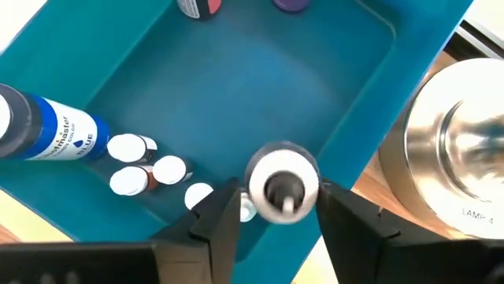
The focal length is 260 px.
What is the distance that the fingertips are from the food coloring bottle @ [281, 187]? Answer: Looks like 0.017 meters.
